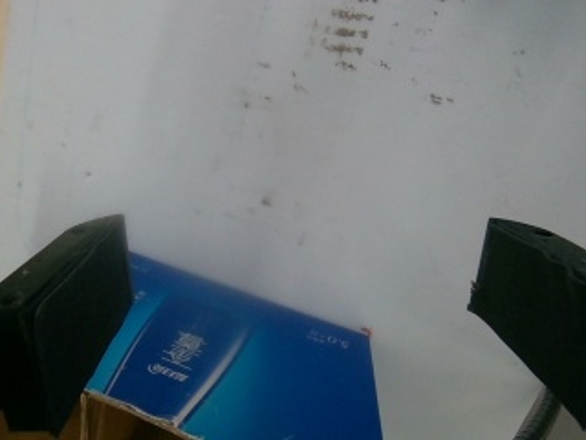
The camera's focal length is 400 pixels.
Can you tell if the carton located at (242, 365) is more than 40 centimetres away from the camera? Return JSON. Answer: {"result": false}
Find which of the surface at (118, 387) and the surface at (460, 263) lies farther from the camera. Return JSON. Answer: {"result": "surface at (460, 263)"}
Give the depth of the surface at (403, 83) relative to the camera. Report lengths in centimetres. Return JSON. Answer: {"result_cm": 28.8}
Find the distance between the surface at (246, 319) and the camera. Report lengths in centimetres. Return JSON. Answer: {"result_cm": 29.3}
